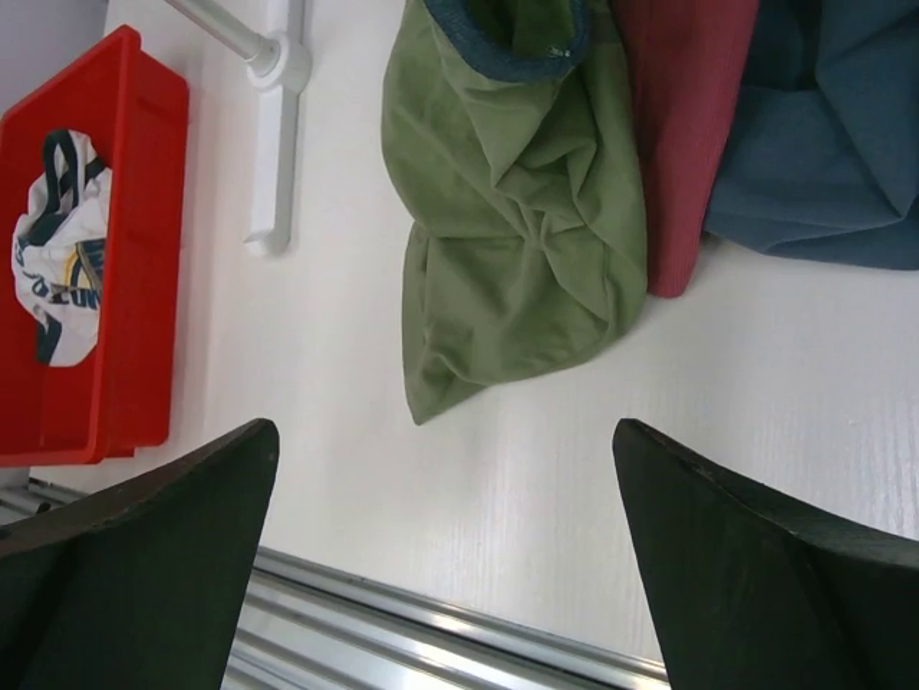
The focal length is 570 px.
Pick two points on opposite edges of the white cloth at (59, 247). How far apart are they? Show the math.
True span ≈ 27.8 cm
Opposite edges: (49, 364), (69, 132)
Apparent span = √((69 − 49)² + (364 − 132)²) = 233 px
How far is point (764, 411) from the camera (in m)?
0.290
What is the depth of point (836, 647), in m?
0.065
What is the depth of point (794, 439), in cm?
28.2
